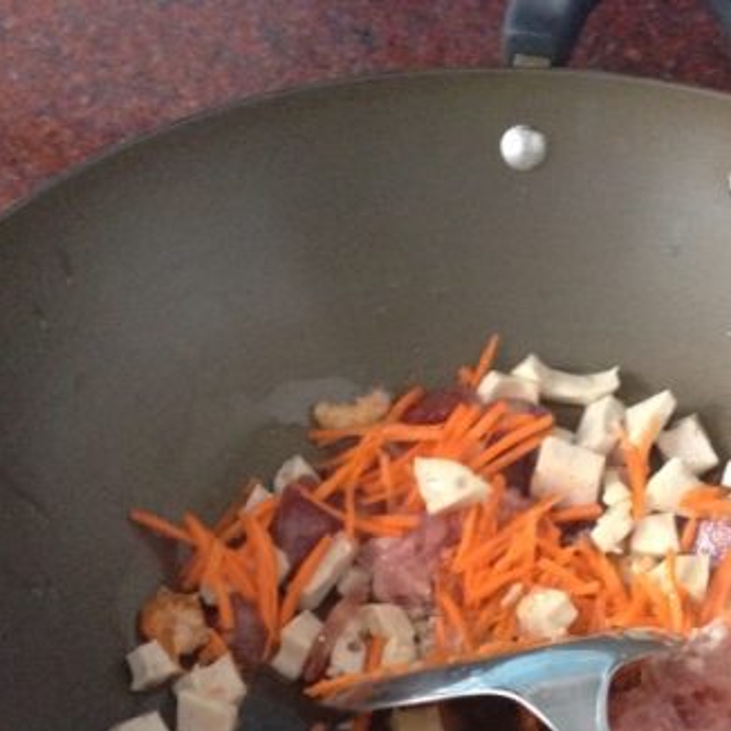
- I want to know how far the surface at <617, 557> is from the camera. Answer in cm. Number only.
= 62.3
- I want to know how far the spatula head located at <510, 671> is from the camera. Answer in cm. Number only.
= 57.0
- I want to know how far the diced white vegetable located at <568, 382> is from the camera. Answer in cm. Number only.
= 63.3
- I want to know how far the surface at <189, 537> is from the camera. Answer in cm. Number only.
= 59.8
